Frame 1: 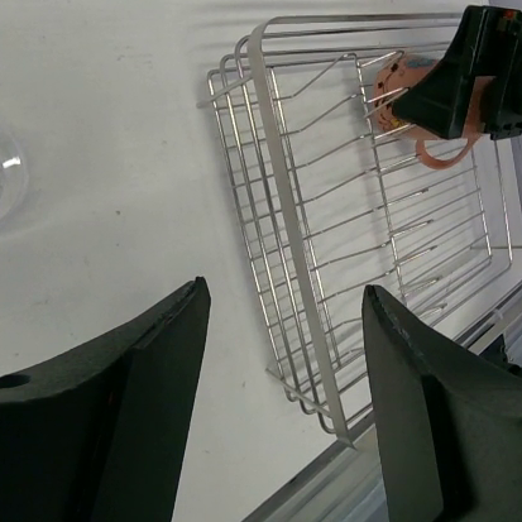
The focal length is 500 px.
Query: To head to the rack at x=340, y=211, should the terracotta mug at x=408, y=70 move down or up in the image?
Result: down
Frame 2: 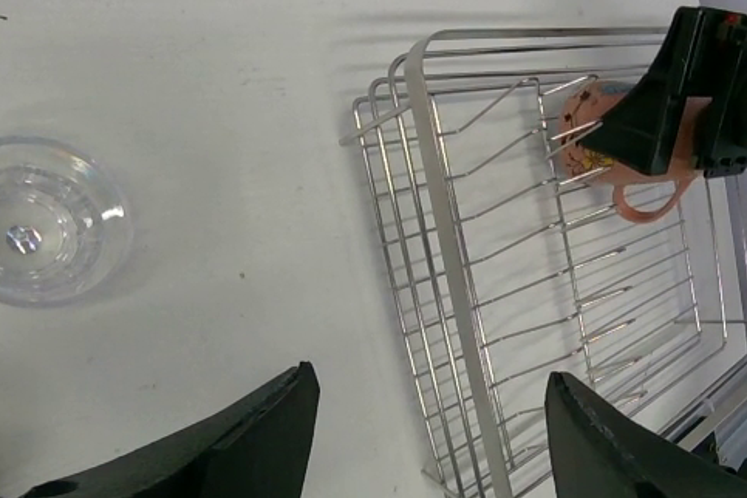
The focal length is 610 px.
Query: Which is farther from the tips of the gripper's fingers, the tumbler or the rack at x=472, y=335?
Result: the tumbler
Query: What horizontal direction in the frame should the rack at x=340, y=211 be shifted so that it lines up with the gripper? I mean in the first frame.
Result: left
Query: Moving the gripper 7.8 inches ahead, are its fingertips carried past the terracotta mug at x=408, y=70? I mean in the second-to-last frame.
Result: no
